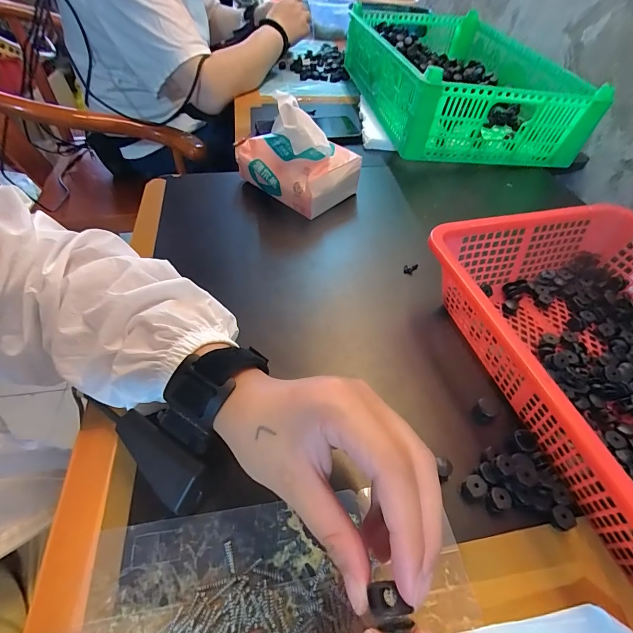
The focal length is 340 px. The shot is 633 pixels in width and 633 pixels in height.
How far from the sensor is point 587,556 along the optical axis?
214mm

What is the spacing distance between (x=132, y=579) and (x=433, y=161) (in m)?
0.58

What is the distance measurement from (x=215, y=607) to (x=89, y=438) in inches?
5.55

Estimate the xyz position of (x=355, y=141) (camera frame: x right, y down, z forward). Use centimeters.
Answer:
(6.4, -28.7, 56.4)

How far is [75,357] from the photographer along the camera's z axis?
9.42 inches

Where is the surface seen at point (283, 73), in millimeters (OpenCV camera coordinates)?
(-75, -555, 784)

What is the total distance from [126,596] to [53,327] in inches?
6.81

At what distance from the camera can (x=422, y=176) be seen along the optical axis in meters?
0.53

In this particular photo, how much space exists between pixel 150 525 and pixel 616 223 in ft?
1.54

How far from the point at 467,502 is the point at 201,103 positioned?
2.548 ft

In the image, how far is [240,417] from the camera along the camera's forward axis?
18.9cm

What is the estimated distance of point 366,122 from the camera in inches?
23.56

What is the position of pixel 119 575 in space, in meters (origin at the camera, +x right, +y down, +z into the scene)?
(-0.113, 0.148, 0.197)

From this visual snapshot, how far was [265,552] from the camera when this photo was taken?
0.681ft

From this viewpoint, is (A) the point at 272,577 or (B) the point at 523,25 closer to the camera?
(A) the point at 272,577

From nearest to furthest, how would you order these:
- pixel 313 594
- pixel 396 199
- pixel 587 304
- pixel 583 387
1. pixel 313 594
2. pixel 583 387
3. pixel 587 304
4. pixel 396 199

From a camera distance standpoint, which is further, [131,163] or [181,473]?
[131,163]

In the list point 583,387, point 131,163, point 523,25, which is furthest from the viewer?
point 131,163

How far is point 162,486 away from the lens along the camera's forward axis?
203 millimetres

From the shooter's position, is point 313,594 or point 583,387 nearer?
point 313,594

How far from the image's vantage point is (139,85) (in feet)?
2.33

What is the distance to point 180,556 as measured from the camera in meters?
0.20

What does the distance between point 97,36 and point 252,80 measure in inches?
11.47
